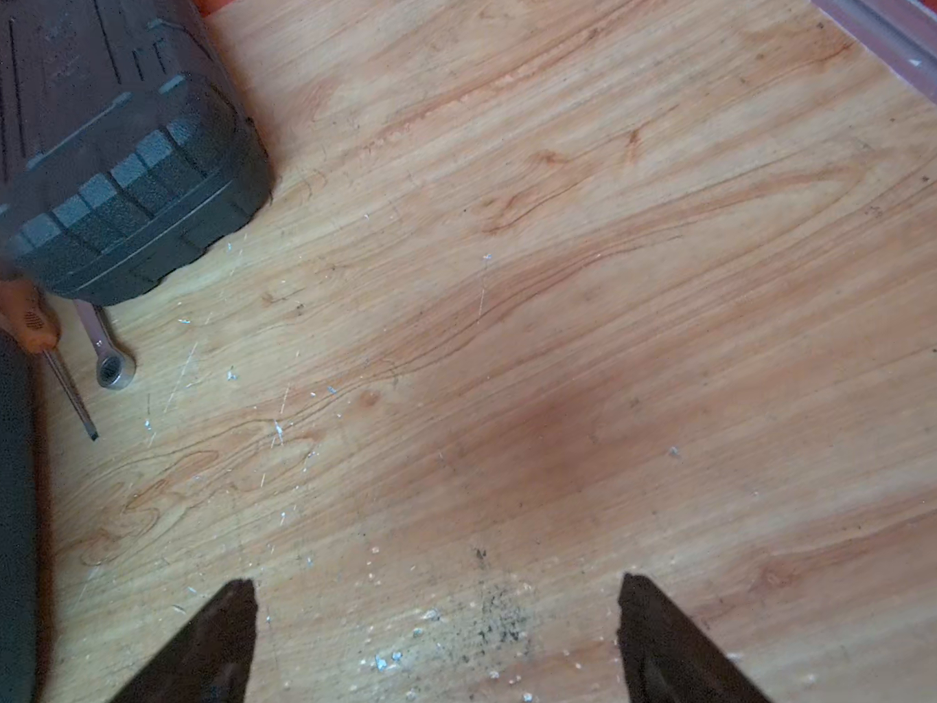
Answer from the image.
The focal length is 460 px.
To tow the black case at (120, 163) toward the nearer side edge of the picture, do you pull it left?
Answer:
Yes.
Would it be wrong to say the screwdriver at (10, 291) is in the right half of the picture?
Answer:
Yes.
